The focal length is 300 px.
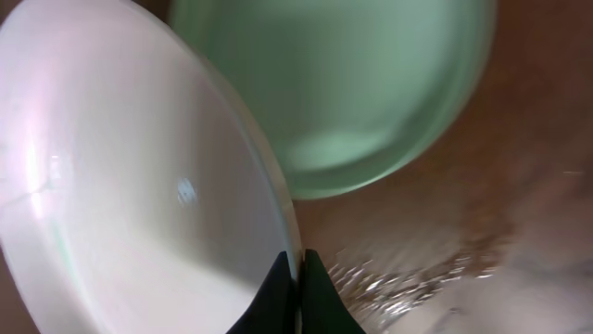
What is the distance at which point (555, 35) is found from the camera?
15.7cm

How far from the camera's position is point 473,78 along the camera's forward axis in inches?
6.66

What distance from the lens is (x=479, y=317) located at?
178mm

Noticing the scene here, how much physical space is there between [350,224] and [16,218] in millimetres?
194

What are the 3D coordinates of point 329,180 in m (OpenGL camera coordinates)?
(0.022, -0.009, -0.190)

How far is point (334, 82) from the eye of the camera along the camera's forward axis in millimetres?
191

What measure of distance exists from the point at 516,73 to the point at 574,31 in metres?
0.031

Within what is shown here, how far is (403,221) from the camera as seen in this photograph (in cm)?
18.7

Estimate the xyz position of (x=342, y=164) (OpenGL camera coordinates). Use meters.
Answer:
(0.031, 0.001, -0.191)

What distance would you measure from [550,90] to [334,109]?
4.60 inches

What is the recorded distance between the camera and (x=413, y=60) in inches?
6.92

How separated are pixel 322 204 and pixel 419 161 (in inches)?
2.62

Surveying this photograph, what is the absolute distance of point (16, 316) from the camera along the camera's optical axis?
315mm

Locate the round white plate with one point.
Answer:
(121, 186)

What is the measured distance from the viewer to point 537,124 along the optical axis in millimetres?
162
